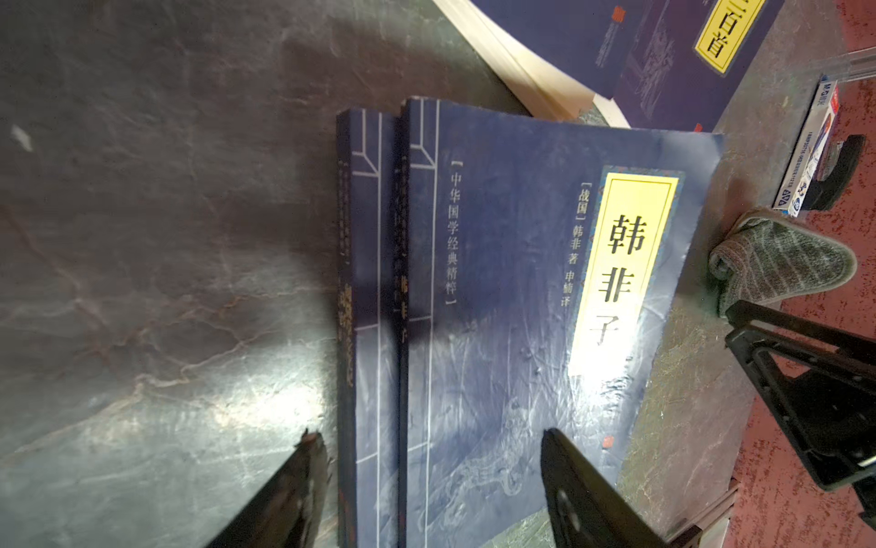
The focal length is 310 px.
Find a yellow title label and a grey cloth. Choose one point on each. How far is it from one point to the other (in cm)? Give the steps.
Yellow title label: at (623, 265), depth ≈ 13.5 cm
Grey cloth: at (781, 258), depth ≈ 32.5 cm
Offset across the image ≈ 28.5 cm
Depth offset = 32.5 − 13.5 = 19.0 cm
Straight-line distance = √(offset across the image² + depth offset²) = √(28.5² + 19.0²) = 34.3 cm
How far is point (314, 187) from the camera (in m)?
0.120
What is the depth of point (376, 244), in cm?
10.5
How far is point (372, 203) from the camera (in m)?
0.102
